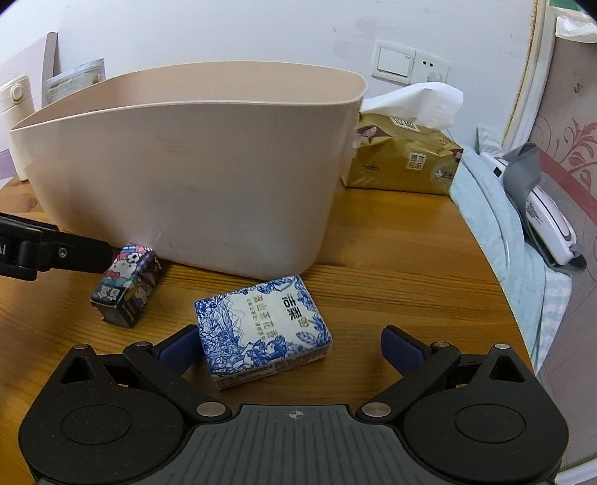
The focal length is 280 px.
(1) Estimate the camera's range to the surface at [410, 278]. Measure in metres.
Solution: Around 0.201m.
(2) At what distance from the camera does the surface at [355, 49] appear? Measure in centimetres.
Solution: The surface at [355, 49] sits about 47.5cm away.
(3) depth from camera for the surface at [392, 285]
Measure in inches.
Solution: Looks like 7.6in.
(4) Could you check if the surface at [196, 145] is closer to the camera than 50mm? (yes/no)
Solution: No
